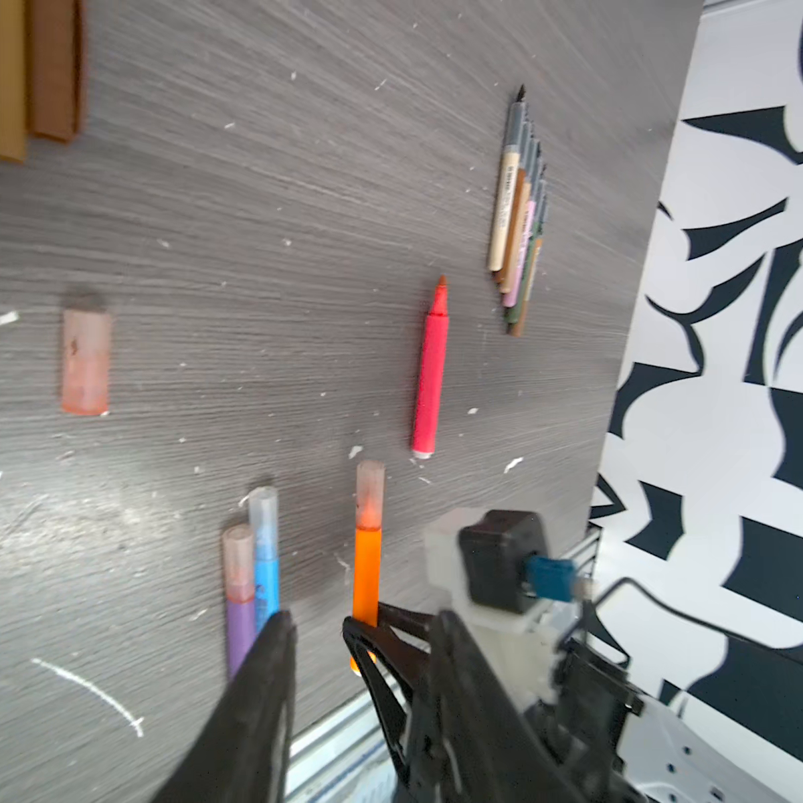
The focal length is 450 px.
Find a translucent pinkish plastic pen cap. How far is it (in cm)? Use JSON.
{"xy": [239, 537], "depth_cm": 23.4}
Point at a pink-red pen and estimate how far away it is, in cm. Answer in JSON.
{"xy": [435, 322], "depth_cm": 30.5}
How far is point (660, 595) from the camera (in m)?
0.666
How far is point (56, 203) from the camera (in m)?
0.160
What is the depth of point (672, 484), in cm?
65.5
